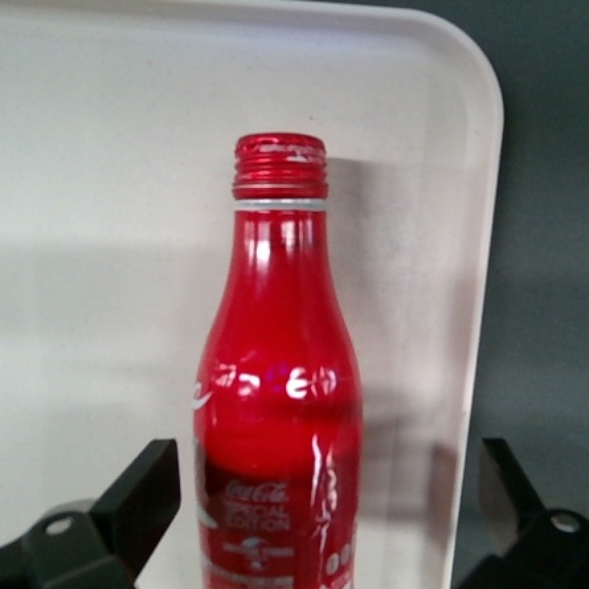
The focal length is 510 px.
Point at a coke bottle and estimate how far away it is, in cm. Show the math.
Position in the image: (277, 392)
Opposite edges: (201, 362), (355, 362)
Size in pixels = 355 - 201 = 154 px
Actual size: about 4.4 cm
Depth = focal length * actual size / size in pixels = 510 * 4.4 / 154 = 14.6 cm
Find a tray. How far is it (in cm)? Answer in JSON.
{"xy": [85, 154], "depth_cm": 18.6}
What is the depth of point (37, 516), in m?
0.199
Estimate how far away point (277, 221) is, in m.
0.142
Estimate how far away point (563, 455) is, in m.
0.193
